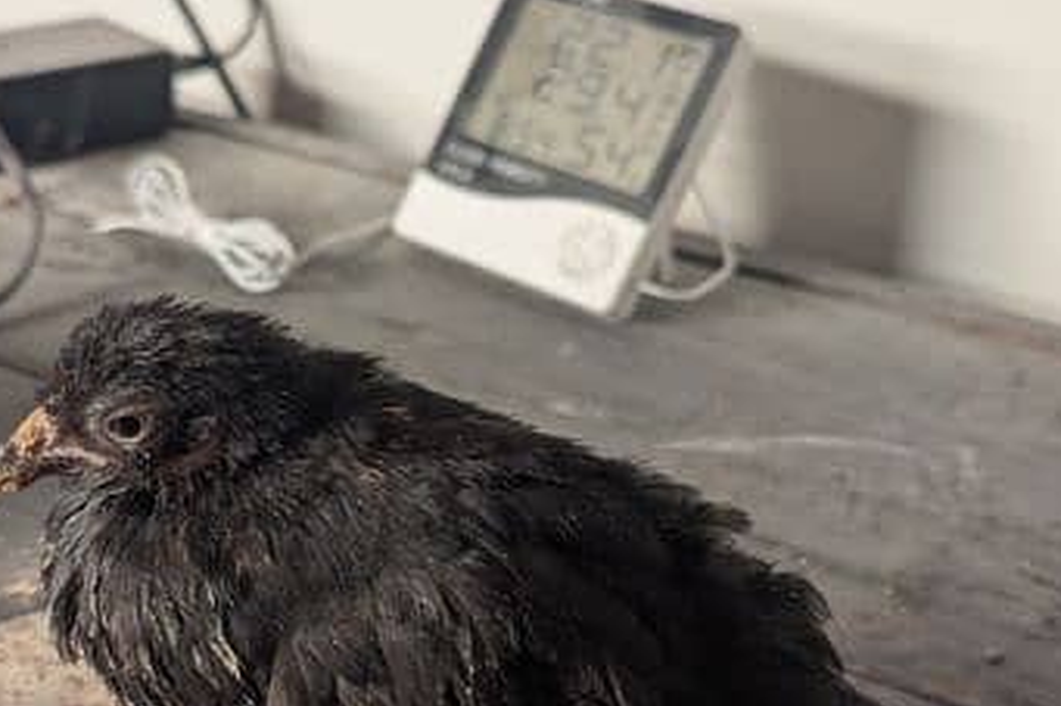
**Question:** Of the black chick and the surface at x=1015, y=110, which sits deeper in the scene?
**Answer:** the surface at x=1015, y=110

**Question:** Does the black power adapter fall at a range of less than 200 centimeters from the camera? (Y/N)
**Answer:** Y

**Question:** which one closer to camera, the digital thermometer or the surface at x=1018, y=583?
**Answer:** the surface at x=1018, y=583

